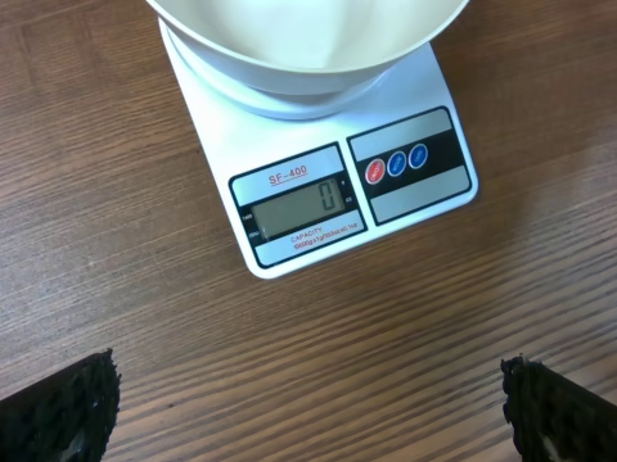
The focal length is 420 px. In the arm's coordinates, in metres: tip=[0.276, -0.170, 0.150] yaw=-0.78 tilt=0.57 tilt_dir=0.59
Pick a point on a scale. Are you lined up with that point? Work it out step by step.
Scale: at (354, 191)
Going straight down, the gripper lands at: (286, 313)
Error right in the picture: about 0.036 m
Error up in the picture: about 0.073 m
Picture right, in the arm's axes = (cos(yaw), sin(yaw)) = (cos(-0.78), sin(-0.78)) = (0.711, -0.703)
Picture up, in the arm's axes = (-sin(yaw), cos(yaw)) = (0.703, 0.711)
Move = error right * picture right + error up * picture up = 0.036 * (0.711, -0.703) + 0.073 * (0.703, 0.711) = (0.077, 0.027) m
New position = tip + move = (0.276, -0.170) + (0.077, 0.027) = (0.353, -0.143) m
Distance to move = sqrt(0.077^2 + 0.027^2) = 0.082 m
Lined up (within 0.02 m)? 0.082 >= 0.02, so no
